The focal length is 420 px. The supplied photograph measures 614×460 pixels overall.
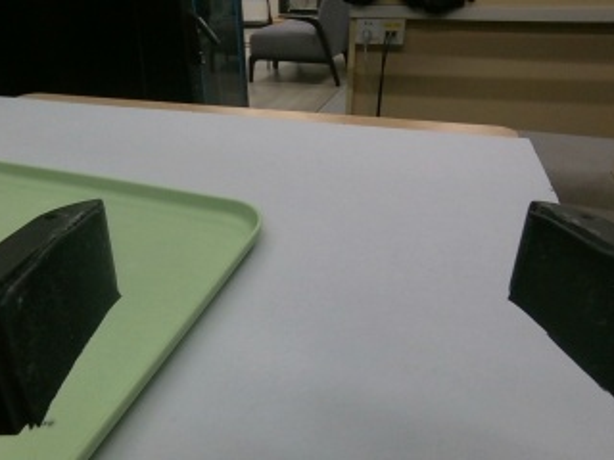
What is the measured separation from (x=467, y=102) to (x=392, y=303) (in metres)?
1.280

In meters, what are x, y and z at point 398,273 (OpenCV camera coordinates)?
(0.055, 0.026, 0.256)

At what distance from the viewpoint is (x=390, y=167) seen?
0.389m

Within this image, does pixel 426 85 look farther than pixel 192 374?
Yes

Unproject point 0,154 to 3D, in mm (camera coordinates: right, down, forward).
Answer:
(-326, -81, 428)

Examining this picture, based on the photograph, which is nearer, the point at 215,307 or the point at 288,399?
the point at 288,399

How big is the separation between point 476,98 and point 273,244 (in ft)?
4.121

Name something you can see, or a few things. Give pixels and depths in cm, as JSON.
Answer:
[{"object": "bare cover", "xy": [317, 259], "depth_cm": 27.0}]

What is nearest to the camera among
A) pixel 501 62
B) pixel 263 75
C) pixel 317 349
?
pixel 317 349

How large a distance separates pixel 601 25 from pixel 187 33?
1.274 meters

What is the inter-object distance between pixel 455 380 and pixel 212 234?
7.00 inches

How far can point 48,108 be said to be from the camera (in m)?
0.580

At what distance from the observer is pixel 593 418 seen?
173 millimetres

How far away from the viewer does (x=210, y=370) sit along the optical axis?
0.195 metres

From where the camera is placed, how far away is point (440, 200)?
33.3 cm

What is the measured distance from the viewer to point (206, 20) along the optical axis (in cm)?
169.3

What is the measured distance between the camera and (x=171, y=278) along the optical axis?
248 millimetres

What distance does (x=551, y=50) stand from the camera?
121.7 cm
